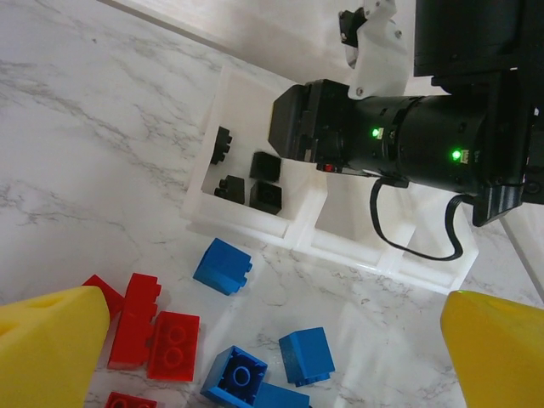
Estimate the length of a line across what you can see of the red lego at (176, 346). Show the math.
True size ~ 3.3 cm
Opposite edges: (152, 344), (195, 349)
Apparent size = sqrt((195 - 152)**2 + (349 - 344)**2) = 43 px
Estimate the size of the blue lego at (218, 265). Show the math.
True size ~ 4.5 cm
Opposite edges: (203, 257), (247, 280)
Apparent size = sqrt((247 - 203)**2 + (280 - 257)**2) = 50 px
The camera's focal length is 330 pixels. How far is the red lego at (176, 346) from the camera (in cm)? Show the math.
Depth = focal length * true size / apparent size = 330 * 3.3 / 43 = 25.3 cm
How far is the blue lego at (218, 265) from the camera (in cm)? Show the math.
Depth = focal length * true size / apparent size = 330 * 4.5 / 50 = 29.7 cm
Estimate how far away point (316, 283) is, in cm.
37.1
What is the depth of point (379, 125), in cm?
21.7
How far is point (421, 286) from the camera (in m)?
0.410
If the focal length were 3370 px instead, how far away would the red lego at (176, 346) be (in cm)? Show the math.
Depth = focal length * true size / apparent size = 3370 * 3.3 / 43 = 258.6 cm
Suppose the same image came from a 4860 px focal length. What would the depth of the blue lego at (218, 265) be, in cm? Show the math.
Depth = focal length * true size / apparent size = 4860 * 4.5 / 50 = 437.4 cm
